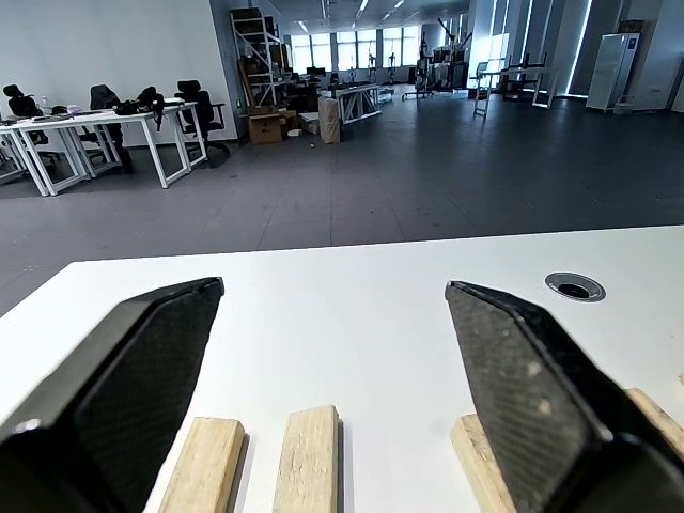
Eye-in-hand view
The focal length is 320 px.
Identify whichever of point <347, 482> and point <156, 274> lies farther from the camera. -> The more distant is point <156, 274>.
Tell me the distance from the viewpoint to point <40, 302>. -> Looks like 16.3in.
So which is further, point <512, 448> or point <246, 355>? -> Point <246, 355>, by depth.
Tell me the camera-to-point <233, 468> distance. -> Depth: 8.6in.
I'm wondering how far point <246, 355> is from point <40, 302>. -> Estimated: 12.3in.
